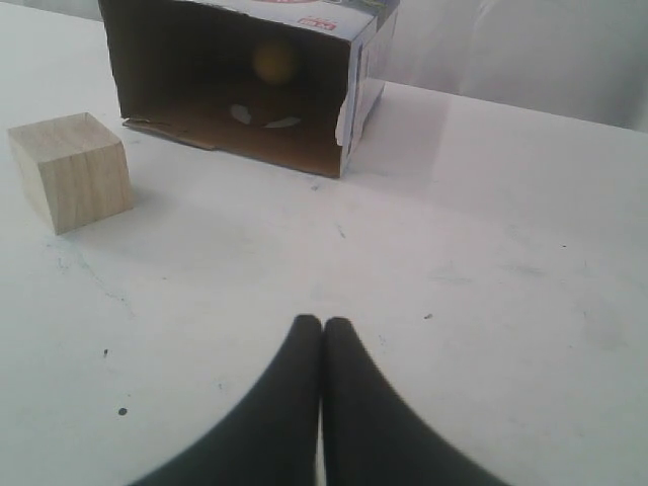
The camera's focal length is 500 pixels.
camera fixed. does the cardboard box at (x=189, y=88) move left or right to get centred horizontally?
Right.
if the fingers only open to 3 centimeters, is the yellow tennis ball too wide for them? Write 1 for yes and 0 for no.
1
